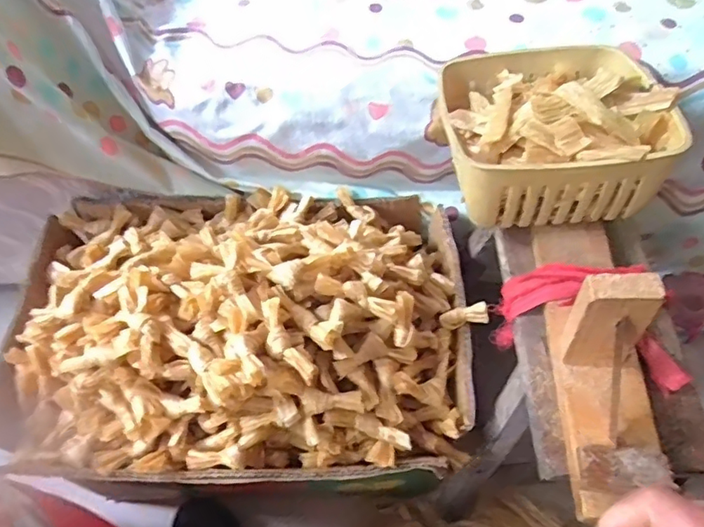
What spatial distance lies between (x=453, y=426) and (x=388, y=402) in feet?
0.204

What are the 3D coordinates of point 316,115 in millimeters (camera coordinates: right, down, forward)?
(-36, -153, 570)

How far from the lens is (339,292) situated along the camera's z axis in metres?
0.505

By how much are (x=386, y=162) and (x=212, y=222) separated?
214mm

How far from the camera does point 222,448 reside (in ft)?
1.676

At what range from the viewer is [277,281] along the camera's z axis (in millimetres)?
501

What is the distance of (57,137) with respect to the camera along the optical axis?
22.87 inches

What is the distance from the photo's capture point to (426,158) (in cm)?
59.9

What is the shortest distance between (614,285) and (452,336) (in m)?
0.242

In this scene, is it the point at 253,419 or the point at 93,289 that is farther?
the point at 93,289

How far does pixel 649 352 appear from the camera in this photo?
0.424 m

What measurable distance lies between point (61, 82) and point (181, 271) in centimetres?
23.4

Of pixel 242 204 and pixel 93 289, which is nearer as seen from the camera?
pixel 93 289

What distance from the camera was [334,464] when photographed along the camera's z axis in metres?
0.506

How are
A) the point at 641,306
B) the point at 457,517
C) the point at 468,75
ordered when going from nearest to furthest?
the point at 641,306 < the point at 468,75 < the point at 457,517

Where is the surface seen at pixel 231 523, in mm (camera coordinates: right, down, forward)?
(-150, 325, 687)

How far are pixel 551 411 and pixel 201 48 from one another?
19.51 inches

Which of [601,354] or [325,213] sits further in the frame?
[325,213]

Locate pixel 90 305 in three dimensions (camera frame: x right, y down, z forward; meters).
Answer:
(-0.254, 0.041, 0.539)

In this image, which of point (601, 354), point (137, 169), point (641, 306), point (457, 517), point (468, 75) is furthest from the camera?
point (457, 517)

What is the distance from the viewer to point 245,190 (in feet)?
2.102

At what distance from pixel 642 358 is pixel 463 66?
1.014 ft

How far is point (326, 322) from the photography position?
0.489 metres
